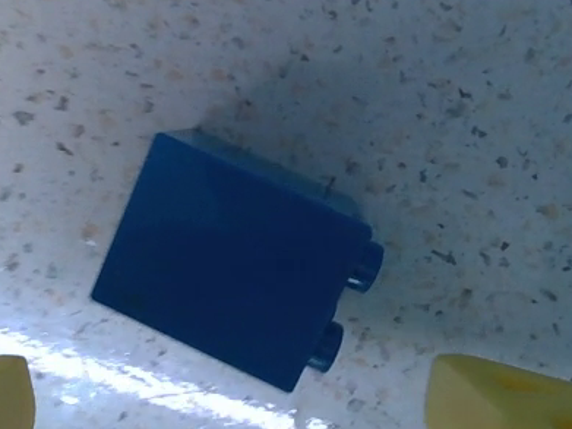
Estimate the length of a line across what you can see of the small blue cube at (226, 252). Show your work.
Actual span ~ 3.8 cm
Edges: (128, 207), (335, 302)
Span in the image = sqrt((335 - 128)**2 + (302 - 207)**2) = 228 px
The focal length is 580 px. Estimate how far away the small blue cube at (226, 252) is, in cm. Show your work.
Depth = focal length * actual span / span in the image = 580 * 3.8 / 228 = 9.7 cm
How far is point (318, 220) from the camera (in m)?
0.093
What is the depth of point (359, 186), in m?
0.121
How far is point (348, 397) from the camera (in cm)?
12.6
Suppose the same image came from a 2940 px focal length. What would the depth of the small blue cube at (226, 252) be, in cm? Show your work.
Depth = focal length * actual span / span in the image = 2940 * 3.8 / 228 = 49.0 cm
